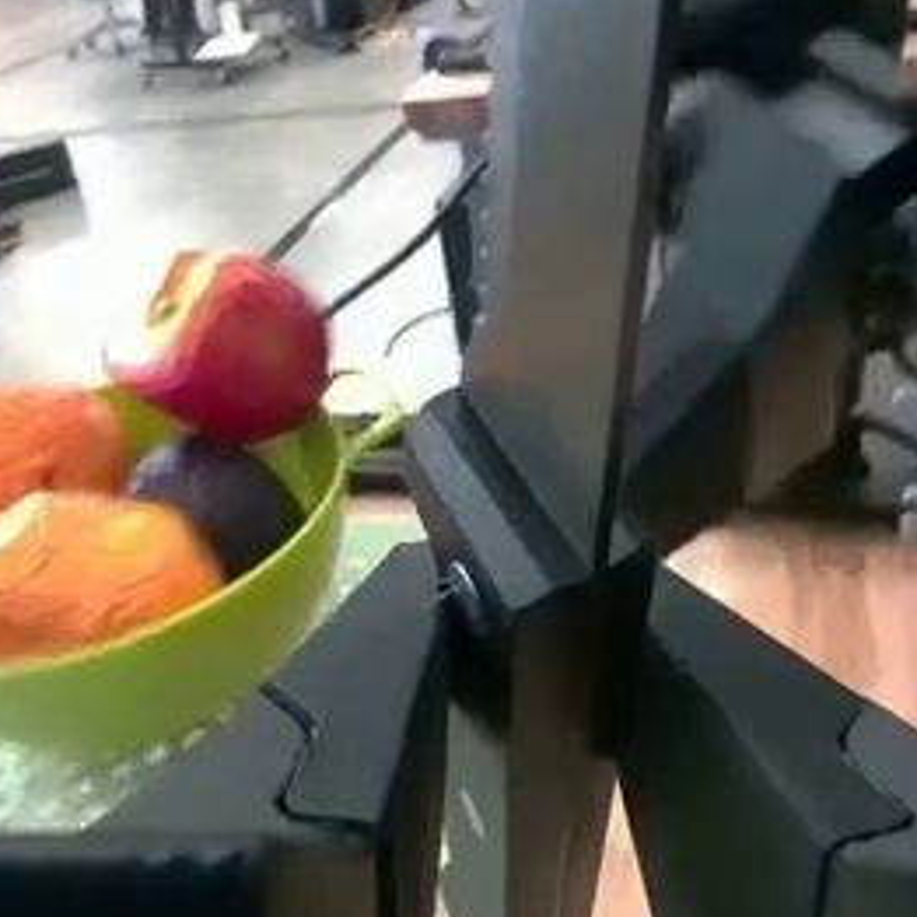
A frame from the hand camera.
Determine whether the red apple @ column 232, row 341 is narrower than 99 mm. True or false?
Answer: True.
Compute the depth of the red apple @ column 232, row 341 in camera coordinates.
Answer: Roughly 327 mm.
